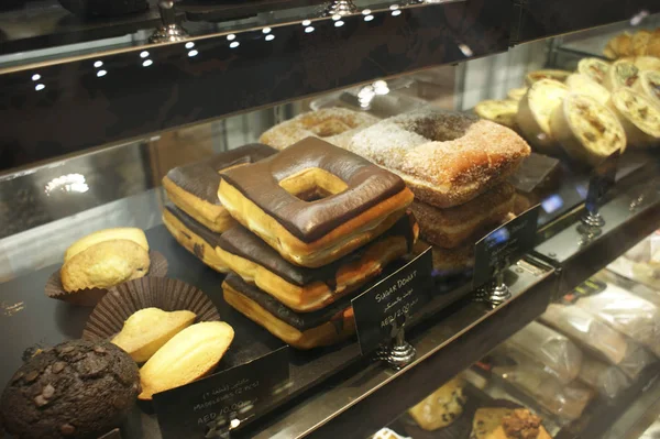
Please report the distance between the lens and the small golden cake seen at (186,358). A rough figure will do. roughly 50 cm
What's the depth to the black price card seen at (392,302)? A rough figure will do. roughly 53 cm
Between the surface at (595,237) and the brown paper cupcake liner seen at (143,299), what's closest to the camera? the brown paper cupcake liner seen at (143,299)
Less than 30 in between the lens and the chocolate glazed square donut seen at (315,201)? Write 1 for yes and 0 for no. 1
